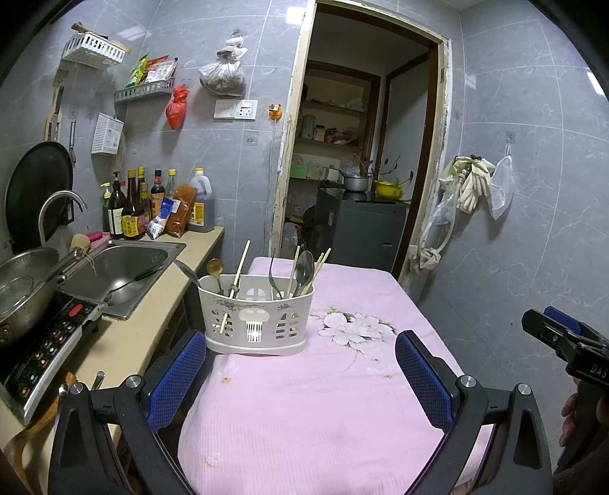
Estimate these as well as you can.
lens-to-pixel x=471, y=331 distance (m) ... 0.80
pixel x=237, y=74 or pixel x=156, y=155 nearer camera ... pixel x=237, y=74
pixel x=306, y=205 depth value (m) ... 2.18
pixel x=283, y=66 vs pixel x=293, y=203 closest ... pixel x=283, y=66
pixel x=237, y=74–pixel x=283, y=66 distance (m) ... 0.20
